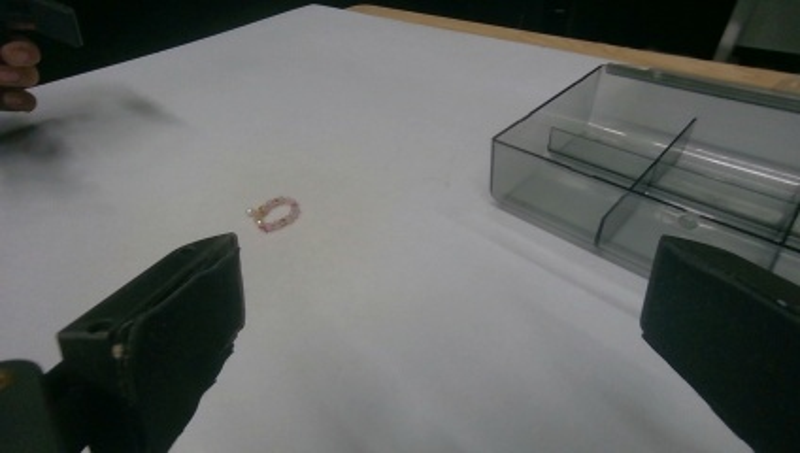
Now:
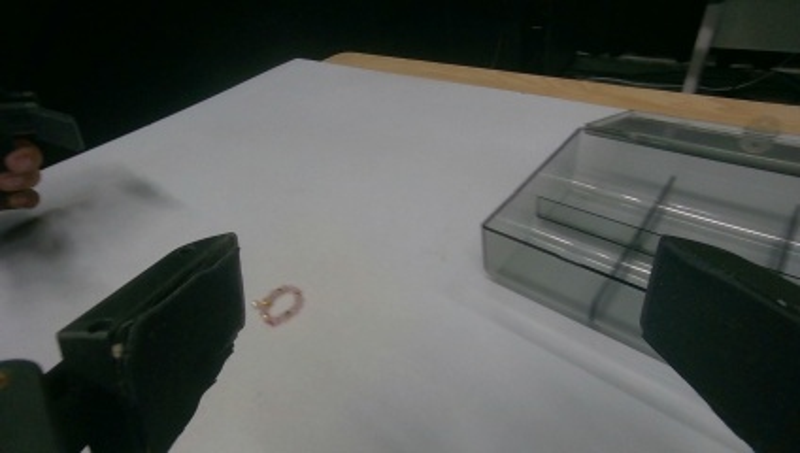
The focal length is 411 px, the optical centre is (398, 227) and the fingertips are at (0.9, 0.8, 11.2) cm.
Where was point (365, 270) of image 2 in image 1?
[365, 190]
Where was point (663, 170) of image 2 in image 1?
[684, 113]
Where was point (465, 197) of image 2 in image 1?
[474, 132]
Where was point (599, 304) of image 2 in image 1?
[604, 230]
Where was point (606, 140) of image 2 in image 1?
[627, 80]
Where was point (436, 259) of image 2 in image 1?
[440, 184]
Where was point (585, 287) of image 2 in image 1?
[592, 216]
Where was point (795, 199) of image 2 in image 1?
out of view
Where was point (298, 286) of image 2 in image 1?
[295, 199]
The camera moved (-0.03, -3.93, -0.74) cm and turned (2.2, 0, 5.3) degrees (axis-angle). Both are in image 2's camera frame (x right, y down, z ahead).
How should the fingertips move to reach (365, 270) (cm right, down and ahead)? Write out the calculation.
Same point in image 1: (365, 190)
Lens distortion: small
With the camera's turn undone = (365, 190) rotated by (-2.2, 0, -5.3) degrees = (363, 209)
Shift in y = 209 - 270 = -61 px
Pixels from centre = 209 - 227 = -18 px
Depth = (focal length · move down - pixels from centre · move ahead) / shift = (411 · (-3.93) - (-18) · (-0.74)) / (-61) = (-1615.23 - 13.32) / (-61) = -1628.55 / (-61) = 26.7 cm
Right of the camera = (x - centre x) · depth / focal length = (365 - 398) · 26.7 / 411 = -2.1 cm
Down from the camera = (y - centre y) · depth / focal length = (270 - 227) · 26.7 / 411 = 2.8 cm
From the fingertips = (right, down, depth) - fingertips = (-2.1, 2.8, 26.7) - (0.9, 0.8, 11.2) = (-3.0, 2.0, 15.5) cm
Between the fingers? no
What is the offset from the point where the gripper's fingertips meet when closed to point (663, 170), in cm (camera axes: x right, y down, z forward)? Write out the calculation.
Same point in image 1: (684, 113)
Lens distortion: small
With the camera's turn undone = (684, 113) rotated by (-2.2, 0, -5.3) degrees = (670, 104)
Shift in y = 104 - 170 = -66 px
Pixels from centre = 104 - 227 = -123 px
Depth = (focal length · move down - pixels from centre · move ahead) / shift = (411 · (-3.93) - (-123) · (-0.74)) / (-66) = (-1615.23 - 91.02) / (-66) = -1706.25 / (-66) = 25.9 cm
Right of the camera ≈ 16.9 cm
Down from the camera ≈ -3.6 cm
From the fingertips = (right, down, depth) - fingertips = (16.9, -3.6, 25.9) - (0.9, 0.8, 11.2) = (16.0, -4.4, 14.7) cm
Between the fingers? no
